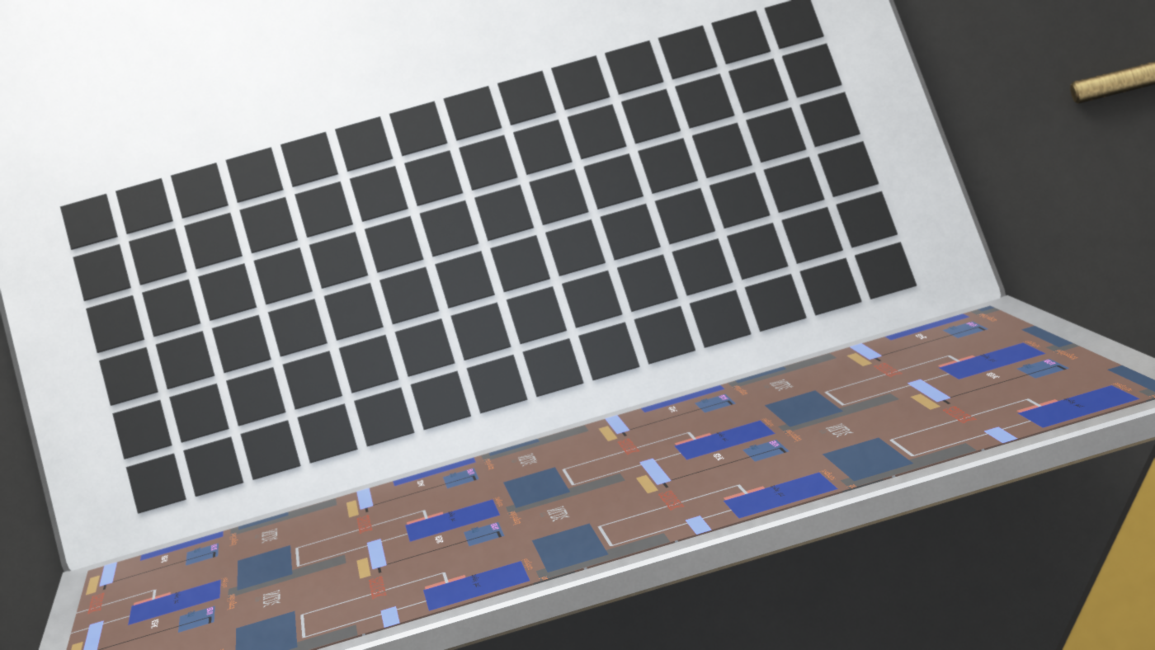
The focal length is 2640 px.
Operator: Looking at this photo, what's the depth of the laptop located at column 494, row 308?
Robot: 0.865 metres.
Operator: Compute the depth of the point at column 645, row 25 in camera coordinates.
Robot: 0.901 metres.
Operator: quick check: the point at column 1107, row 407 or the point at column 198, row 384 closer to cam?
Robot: The point at column 1107, row 407.
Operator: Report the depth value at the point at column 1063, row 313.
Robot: 0.874 metres.
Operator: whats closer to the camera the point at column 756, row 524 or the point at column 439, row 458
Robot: The point at column 756, row 524.
